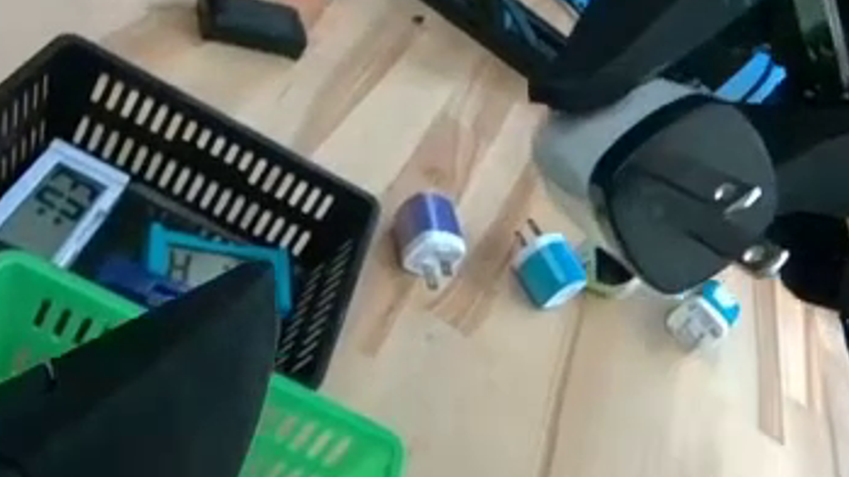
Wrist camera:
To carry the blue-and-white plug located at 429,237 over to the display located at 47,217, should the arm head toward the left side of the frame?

yes

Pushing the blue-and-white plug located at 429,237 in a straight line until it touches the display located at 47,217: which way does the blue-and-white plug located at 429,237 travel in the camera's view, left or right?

left

